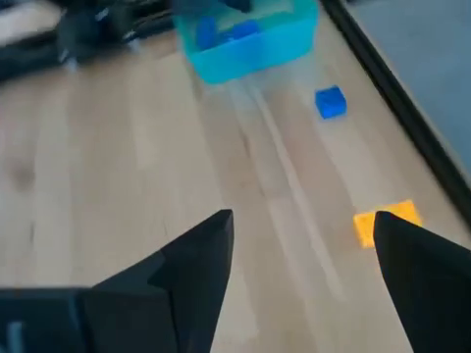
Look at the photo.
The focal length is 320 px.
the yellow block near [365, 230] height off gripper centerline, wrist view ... Down 4.6 inches.
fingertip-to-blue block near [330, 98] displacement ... Right 2.6 inches, up 0.2 inches, forward 12.9 inches.
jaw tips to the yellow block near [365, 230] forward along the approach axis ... 7.7 inches.
